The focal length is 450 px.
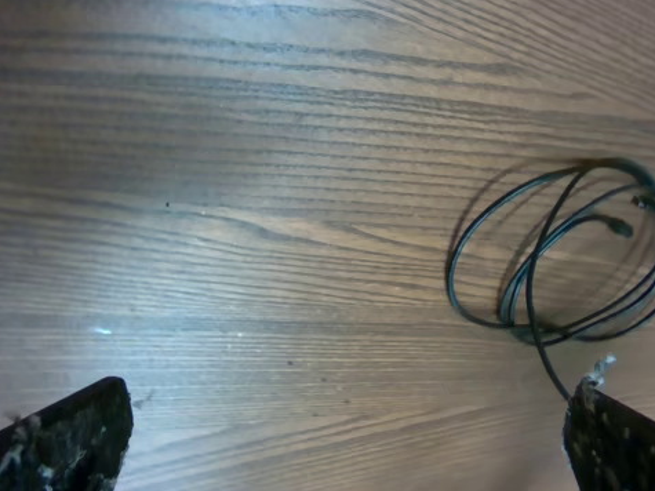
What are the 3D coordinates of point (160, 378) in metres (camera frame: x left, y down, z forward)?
(0.104, 0.084, 0.287)

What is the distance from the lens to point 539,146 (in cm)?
30.7

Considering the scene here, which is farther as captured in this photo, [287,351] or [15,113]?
[287,351]

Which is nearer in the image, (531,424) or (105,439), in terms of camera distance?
(105,439)

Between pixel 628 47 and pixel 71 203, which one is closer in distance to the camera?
pixel 71 203

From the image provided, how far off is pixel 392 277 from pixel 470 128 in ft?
0.369

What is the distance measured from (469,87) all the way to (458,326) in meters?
0.186

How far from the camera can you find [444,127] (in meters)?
0.276

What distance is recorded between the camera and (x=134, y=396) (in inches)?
11.28

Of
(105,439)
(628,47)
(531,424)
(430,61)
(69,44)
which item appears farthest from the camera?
(531,424)

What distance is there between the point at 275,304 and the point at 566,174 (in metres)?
0.233

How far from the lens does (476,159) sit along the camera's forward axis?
0.294 meters

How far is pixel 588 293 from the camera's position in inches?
15.66

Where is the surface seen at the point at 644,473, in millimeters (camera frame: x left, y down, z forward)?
(-50, 36, 68)

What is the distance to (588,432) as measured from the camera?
0.083m

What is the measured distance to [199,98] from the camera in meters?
0.225

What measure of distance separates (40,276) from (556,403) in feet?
1.561

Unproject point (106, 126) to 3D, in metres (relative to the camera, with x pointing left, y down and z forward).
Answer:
(0.104, -0.056, 0.217)

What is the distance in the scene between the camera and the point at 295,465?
0.366 m

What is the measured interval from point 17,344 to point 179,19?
0.620 feet

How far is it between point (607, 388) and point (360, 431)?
31.0cm

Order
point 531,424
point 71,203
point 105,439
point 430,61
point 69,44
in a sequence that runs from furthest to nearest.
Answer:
1. point 531,424
2. point 430,61
3. point 71,203
4. point 69,44
5. point 105,439

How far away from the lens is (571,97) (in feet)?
0.974
